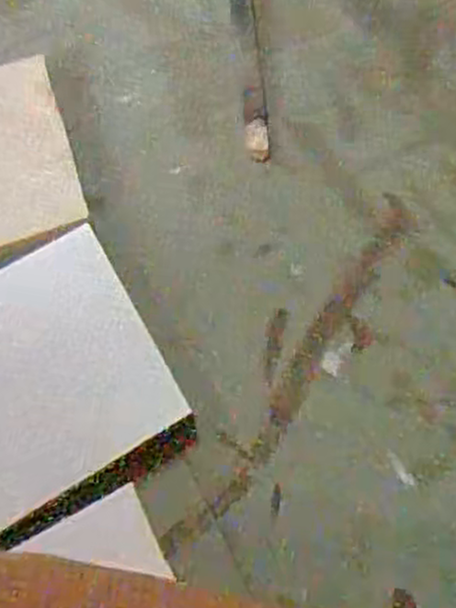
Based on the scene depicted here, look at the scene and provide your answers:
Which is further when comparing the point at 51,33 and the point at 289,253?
the point at 51,33

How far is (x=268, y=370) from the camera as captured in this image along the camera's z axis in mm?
516

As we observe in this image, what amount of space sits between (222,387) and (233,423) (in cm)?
2.5

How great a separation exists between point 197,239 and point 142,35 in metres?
0.20

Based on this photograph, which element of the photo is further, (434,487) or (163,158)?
(163,158)

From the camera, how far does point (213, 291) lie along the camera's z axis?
1.744 feet

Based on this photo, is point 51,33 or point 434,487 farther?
point 51,33

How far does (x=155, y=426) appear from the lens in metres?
0.50

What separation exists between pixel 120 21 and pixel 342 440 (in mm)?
388

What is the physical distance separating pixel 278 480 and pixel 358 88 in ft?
1.02

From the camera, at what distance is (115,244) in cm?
53.8

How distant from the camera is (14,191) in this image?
22.02 inches

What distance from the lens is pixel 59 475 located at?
1.614ft

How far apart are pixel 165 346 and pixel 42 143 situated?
0.19 metres

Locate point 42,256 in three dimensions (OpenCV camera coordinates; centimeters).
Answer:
(-13.2, -3.5, 53.6)

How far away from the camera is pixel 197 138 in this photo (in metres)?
0.57

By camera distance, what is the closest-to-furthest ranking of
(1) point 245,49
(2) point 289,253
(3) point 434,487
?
1. (3) point 434,487
2. (2) point 289,253
3. (1) point 245,49

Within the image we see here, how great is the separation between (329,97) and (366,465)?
28.5cm

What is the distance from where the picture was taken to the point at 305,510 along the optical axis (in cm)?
48.9

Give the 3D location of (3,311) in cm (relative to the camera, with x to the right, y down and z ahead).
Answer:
(-15.6, 0.4, 52.9)

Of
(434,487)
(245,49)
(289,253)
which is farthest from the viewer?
(245,49)

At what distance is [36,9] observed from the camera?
626 mm

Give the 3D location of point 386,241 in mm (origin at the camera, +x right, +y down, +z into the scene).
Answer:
(117, -46, 535)
